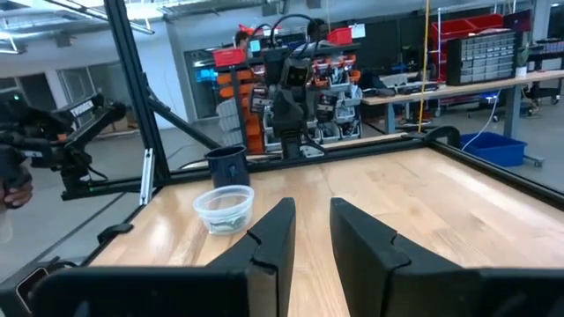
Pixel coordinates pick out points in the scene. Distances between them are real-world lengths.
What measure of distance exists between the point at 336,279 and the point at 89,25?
244.01 inches

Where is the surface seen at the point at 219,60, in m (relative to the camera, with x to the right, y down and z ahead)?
(-0.583, -0.933, 2.616)

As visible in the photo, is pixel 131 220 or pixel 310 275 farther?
pixel 131 220

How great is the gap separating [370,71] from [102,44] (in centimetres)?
477.6

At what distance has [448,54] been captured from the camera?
2563mm

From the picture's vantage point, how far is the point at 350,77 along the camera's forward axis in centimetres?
234.2

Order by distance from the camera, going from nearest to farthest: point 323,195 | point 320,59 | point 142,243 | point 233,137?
1. point 142,243
2. point 323,195
3. point 320,59
4. point 233,137

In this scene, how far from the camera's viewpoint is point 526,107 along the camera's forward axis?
4.177 meters

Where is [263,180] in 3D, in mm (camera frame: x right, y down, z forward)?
(-50, 47, 704)

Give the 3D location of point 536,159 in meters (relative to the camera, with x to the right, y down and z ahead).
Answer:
(2.364, -0.021, 2.651)

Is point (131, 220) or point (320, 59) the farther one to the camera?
point (320, 59)

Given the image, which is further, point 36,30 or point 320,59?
point 36,30

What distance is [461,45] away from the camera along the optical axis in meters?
2.396

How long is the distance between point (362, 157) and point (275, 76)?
1.068 feet

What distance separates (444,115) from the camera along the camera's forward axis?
4.619 meters

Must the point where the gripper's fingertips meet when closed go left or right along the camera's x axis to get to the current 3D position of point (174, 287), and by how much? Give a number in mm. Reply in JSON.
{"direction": "left", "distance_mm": 24}

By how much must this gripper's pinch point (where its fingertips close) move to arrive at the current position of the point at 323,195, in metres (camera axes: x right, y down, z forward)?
(0.070, 0.049, 0.463)

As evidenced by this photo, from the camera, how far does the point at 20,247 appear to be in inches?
94.83

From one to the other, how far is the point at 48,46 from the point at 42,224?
367.8 cm

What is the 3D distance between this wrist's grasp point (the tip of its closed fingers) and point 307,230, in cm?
36.1

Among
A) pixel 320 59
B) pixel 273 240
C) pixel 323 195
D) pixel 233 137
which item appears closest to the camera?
pixel 273 240

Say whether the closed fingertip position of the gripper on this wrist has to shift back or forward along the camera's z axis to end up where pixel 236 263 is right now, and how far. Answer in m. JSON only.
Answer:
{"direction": "back", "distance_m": 0.050}

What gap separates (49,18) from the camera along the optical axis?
15.569 ft

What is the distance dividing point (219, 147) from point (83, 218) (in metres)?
2.845

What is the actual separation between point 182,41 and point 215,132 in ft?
7.590

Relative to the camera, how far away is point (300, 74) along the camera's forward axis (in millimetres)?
575

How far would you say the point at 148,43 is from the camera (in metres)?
5.253
